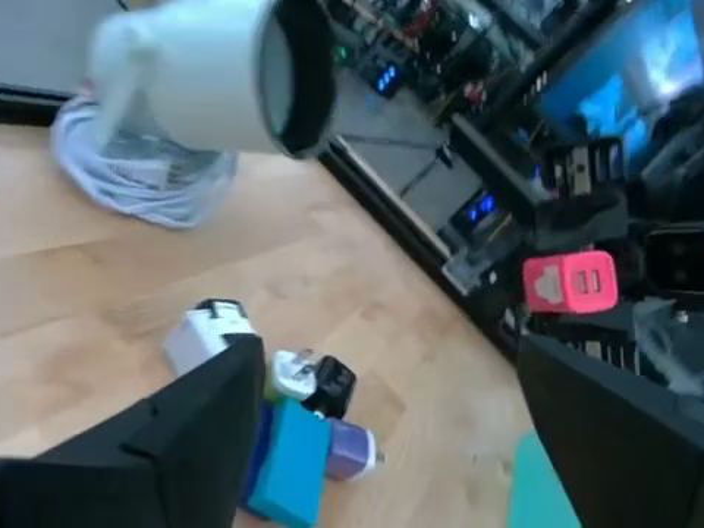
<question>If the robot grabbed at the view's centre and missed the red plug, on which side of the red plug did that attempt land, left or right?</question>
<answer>left</answer>
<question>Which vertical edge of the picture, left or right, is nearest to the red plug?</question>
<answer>right</answer>
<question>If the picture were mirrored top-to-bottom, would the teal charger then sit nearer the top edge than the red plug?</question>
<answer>yes</answer>
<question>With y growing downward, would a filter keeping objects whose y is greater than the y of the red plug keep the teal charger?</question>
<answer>yes</answer>
